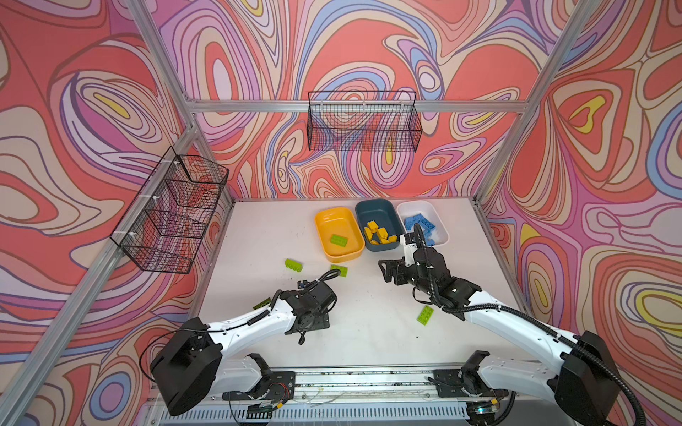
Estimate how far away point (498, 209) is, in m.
1.14
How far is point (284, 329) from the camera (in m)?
0.57
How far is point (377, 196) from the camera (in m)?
1.29
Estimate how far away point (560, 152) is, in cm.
81.2
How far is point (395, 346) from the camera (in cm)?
82.4
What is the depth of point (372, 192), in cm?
127.2
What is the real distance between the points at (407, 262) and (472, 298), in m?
0.20
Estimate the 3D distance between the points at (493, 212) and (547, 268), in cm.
38.2
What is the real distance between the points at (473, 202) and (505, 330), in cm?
89.9
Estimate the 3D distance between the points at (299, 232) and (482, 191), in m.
0.88
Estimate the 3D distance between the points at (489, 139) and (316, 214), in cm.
77.7
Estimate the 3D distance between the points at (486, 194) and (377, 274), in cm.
70.1
